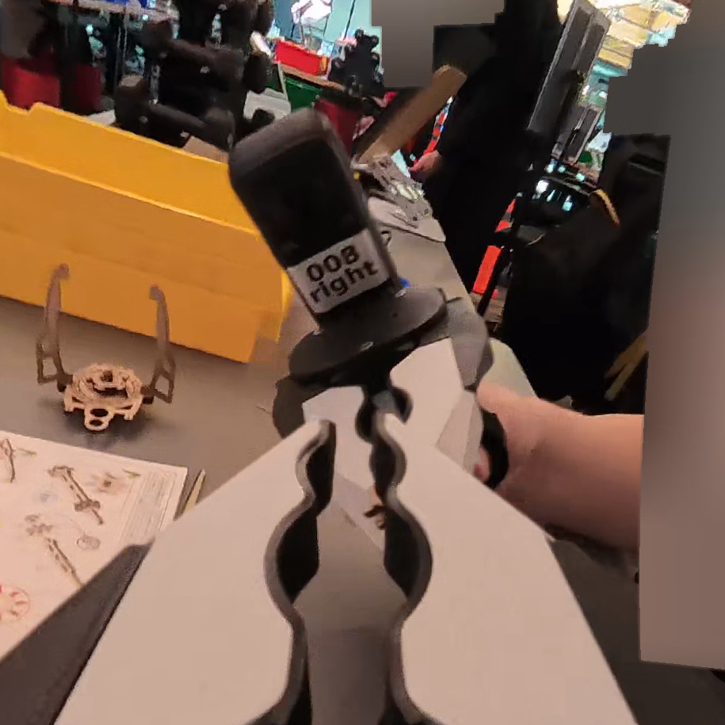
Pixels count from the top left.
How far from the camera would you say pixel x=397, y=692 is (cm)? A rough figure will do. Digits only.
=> 7
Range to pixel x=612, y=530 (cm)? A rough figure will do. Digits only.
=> 41
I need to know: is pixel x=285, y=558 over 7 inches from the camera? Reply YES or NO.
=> NO
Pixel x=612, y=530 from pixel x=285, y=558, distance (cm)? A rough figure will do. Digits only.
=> 37
